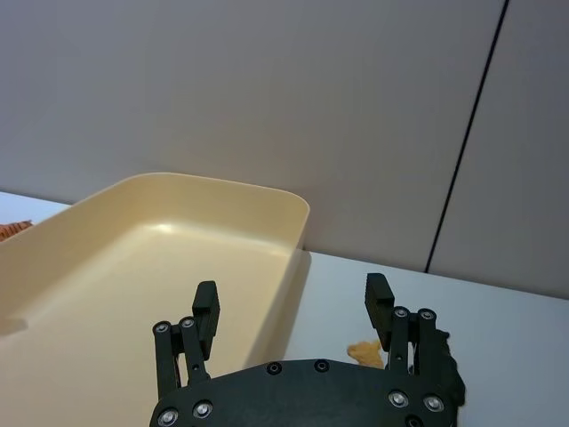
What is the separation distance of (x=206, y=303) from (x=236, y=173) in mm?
317

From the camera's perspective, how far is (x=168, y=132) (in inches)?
18.15

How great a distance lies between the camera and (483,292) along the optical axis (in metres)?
0.428

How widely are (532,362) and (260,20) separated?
44.5 centimetres

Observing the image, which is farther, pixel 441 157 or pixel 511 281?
pixel 511 281

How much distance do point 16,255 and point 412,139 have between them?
41.4cm

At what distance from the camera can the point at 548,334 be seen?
37.8cm

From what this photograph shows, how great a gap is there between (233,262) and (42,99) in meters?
0.355

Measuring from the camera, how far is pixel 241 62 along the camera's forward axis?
15.40 inches

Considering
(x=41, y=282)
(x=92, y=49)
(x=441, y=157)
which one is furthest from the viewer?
(x=92, y=49)

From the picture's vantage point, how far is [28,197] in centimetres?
58.5

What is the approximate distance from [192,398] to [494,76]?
0.377m

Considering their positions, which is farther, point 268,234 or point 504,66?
point 268,234

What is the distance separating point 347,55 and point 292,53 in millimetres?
59

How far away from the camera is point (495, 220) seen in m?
0.406

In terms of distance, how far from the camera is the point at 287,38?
36.7 cm

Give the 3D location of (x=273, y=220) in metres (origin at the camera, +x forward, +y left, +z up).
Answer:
(0.461, 0.014, -0.008)

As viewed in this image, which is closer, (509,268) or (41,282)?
(41,282)

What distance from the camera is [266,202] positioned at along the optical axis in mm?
455

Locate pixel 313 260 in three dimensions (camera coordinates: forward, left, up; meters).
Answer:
(0.465, -0.039, -0.061)

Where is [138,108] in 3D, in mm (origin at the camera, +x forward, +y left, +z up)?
(455, 190, 137)

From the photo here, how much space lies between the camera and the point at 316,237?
18.94 inches

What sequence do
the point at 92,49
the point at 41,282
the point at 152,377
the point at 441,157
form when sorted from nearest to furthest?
the point at 152,377 → the point at 41,282 → the point at 441,157 → the point at 92,49
